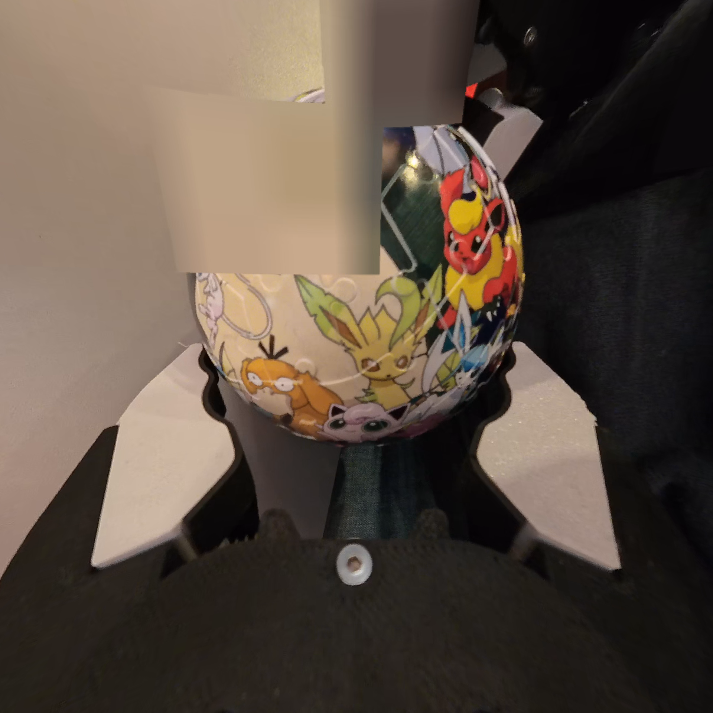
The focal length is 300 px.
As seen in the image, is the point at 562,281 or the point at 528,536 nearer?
the point at 528,536

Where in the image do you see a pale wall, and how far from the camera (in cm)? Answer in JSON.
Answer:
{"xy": [77, 231], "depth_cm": 14.4}

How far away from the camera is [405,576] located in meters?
0.047

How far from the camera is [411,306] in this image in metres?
0.068

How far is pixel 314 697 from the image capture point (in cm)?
3.7

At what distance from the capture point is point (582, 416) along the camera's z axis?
0.082m

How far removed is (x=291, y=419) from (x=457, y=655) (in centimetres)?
6.0

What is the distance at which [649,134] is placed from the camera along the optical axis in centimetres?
13.7

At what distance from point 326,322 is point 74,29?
0.729ft

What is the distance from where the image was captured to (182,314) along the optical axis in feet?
0.530

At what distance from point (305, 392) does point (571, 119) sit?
19.3cm

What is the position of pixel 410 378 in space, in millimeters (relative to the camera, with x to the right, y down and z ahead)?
(14, 5, 75)

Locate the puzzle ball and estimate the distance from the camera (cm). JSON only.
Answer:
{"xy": [347, 347], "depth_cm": 7.0}

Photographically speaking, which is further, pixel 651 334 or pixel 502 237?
pixel 651 334

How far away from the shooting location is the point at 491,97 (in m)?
0.151

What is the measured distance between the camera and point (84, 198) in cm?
14.6

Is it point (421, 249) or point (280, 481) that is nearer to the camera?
point (421, 249)

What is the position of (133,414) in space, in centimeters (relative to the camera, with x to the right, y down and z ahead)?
(-6.2, 1.6, 8.3)

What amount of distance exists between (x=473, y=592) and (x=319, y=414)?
0.160 feet
